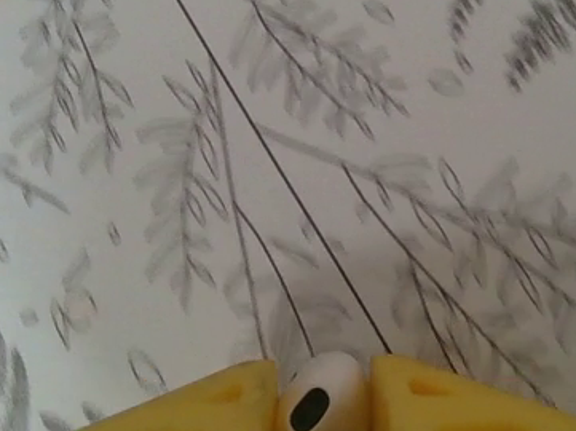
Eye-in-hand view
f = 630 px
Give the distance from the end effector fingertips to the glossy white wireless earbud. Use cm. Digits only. 0.7
